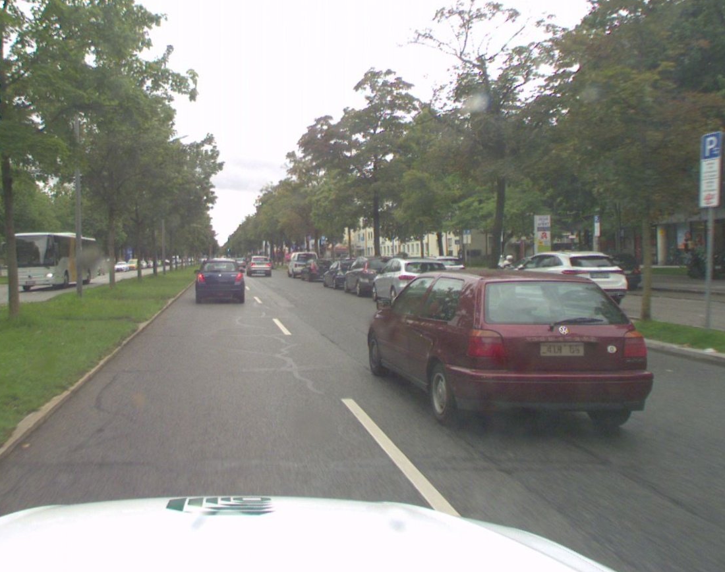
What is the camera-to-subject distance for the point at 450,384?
19.6 ft

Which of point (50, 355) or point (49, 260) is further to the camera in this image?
point (49, 260)

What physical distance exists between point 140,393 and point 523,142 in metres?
14.7

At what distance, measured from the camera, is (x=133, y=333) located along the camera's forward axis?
463 inches

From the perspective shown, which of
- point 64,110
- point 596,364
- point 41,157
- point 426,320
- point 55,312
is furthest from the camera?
point 55,312

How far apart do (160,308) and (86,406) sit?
11097 millimetres

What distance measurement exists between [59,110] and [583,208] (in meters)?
31.0

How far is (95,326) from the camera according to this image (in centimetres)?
1141

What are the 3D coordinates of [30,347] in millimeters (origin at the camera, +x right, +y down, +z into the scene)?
(-4970, 944, 8754)

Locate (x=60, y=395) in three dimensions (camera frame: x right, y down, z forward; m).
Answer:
(-3.21, 1.16, 6.30)

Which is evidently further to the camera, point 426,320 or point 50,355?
point 50,355

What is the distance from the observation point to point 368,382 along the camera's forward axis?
793cm

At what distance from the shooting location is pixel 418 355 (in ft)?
22.1

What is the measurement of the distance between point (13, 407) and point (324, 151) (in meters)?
27.4

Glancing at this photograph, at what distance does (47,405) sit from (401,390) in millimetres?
3901

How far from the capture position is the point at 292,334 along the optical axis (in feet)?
42.3

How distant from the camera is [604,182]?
1524 centimetres

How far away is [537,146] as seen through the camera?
19.7 meters

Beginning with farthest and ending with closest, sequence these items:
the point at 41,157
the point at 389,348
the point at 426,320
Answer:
the point at 41,157
the point at 389,348
the point at 426,320

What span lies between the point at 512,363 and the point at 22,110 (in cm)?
1212

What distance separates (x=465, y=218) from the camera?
62986 millimetres

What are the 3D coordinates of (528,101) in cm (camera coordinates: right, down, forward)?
(480, -569, 2133)

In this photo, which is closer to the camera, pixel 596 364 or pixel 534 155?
pixel 596 364
